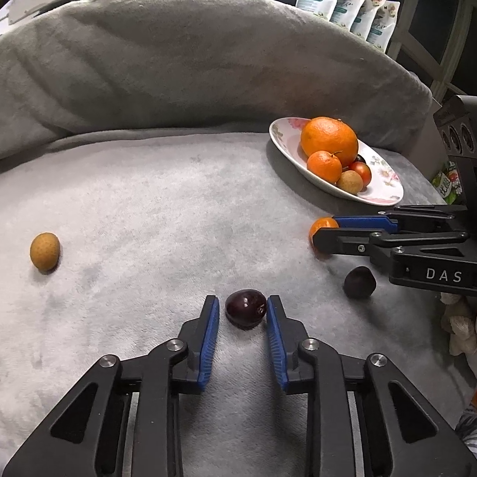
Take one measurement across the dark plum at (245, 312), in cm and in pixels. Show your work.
True size ≈ 2.4 cm
Opposite edges: (245, 289), (245, 330)
Size in the image = 330 - 289 = 41 px
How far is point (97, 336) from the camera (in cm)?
10.1
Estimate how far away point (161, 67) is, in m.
0.171
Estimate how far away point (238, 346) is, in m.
0.117
